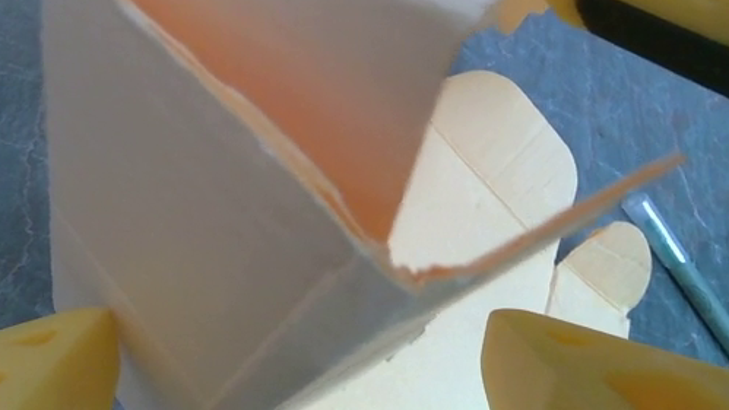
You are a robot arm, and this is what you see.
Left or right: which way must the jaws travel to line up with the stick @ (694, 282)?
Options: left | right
right
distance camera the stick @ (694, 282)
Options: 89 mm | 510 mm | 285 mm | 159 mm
285 mm
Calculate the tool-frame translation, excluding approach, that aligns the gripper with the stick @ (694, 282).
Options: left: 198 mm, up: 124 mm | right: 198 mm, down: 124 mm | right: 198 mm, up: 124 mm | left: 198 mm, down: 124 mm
right: 198 mm, down: 124 mm
